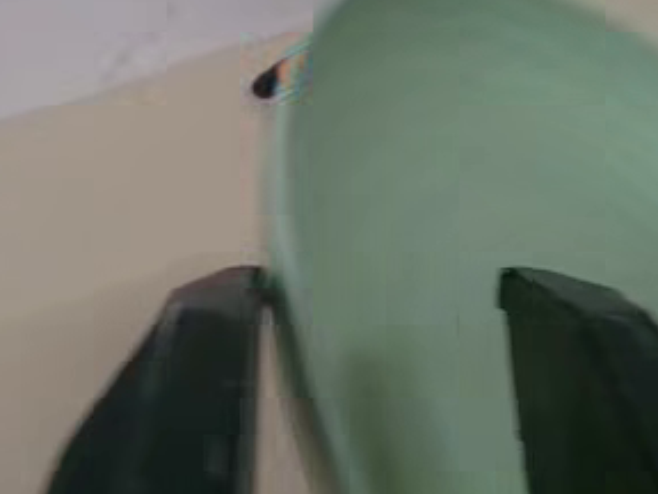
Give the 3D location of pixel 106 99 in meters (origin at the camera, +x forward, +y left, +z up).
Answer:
(0.571, 0.142, 0.094)

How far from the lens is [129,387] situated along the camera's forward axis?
0.078 meters

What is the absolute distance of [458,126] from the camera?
0.602 feet

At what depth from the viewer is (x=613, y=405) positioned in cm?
7.7

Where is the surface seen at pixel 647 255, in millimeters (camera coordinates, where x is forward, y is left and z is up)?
(212, -74, -2)

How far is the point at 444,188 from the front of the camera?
17.4 centimetres

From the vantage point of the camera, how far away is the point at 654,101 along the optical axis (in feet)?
0.743

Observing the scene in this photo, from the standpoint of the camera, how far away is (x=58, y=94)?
576mm

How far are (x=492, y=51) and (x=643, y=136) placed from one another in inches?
2.04

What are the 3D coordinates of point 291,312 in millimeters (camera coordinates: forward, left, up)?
(103, 4, -7)

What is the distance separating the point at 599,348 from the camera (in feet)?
0.271

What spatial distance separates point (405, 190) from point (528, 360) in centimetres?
7.1

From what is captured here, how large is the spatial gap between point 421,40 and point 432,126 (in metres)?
0.019

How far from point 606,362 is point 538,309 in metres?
0.017

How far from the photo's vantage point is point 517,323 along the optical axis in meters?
0.103

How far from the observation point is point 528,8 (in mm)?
206

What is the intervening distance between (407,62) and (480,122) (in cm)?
2.3
